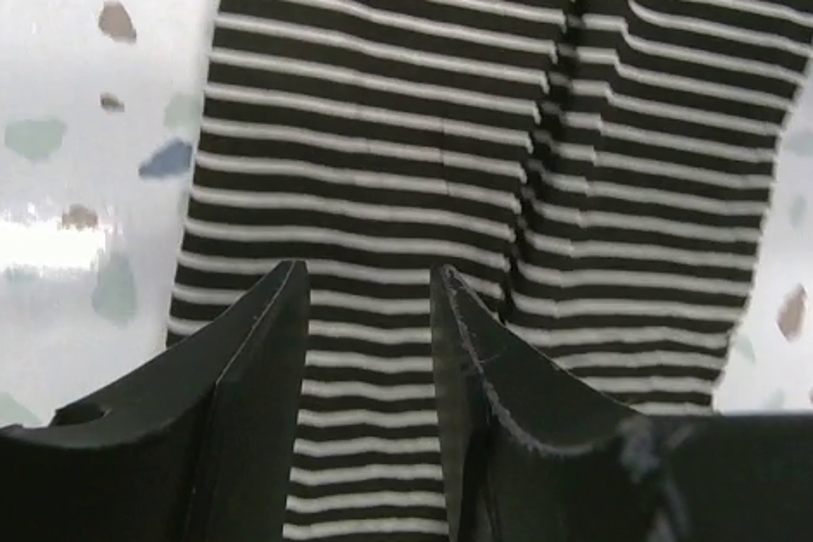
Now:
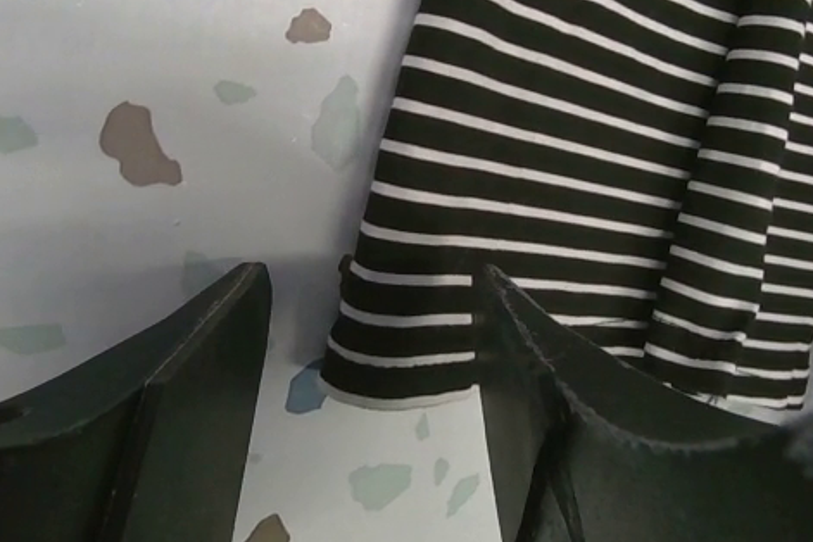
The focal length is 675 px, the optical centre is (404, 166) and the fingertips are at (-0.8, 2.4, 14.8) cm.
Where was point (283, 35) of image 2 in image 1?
[57, 226]
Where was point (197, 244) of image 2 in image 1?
[3, 386]
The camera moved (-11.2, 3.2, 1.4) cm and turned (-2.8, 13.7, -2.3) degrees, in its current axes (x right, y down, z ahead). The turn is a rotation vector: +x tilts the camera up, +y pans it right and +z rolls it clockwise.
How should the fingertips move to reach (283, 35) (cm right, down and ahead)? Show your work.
Match in image 1: (57, 226)
Lens distortion: small
With the camera's turn undone = (57, 226) rotated by (2.8, -13.7, 2.3) degrees = (-181, 180)
Disparity in x = -181 - 283 = -464 px
Pixels from centre = -181 - 404 = -585 px
Depth = (focal length × move right - pixels from centre × move ahead) / disparity = (675 × (-11.2) - (-585) × 1.4) / (-464) = (-7560 - (-819)) / (-464) = -6741 / (-464) = 14.5 cm
Right of the camera = (x - centre x) × depth / focal length = (283 - 404) × 14.5 / 675 = -2.6 cm
Down from the camera = (y - centre y) × depth / focal length = (35 - 166) × 14.5 / 675 = -2.8 cm
From the fingertips = (right, down, depth) - fingertips = (-2.6, -2.8, 14.5) - (-0.8, 2.4, 14.8) = (-1.8, -5.2, -0.3) cm
Between the fingers? no
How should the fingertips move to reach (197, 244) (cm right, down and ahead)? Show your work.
Match in image 1: (3, 386)
Lens distortion: small
With the camera's turn undone = (3, 386) rotated by (2.8, -13.7, 2.3) degrees = (-258, 368)
Disparity in x = -258 - 197 = -455 px
Pixels from centre = -258 - 404 = -662 px
Depth = (focal length × move right - pixels from centre × move ahead) / disparity = (675 × (-11.2) - (-662) × 1.4) / (-455) = (-7560 - (-926.8)) / (-455) = -6633.2 / (-455) = 14.6 cm
Right of the camera = (x - centre x) × depth / focal length = (197 - 404) × 14.6 / 675 = -4.5 cm
Down from the camera = (y - centre y) × depth / focal length = (244 - 166) × 14.6 / 675 = 1.7 cm
From the fingertips = (right, down, depth) - fingertips = (-4.5, 1.7, 14.6) - (-0.8, 2.4, 14.8) = (-3.7, -0.7, -0.2) cm
Between the fingers? maybe
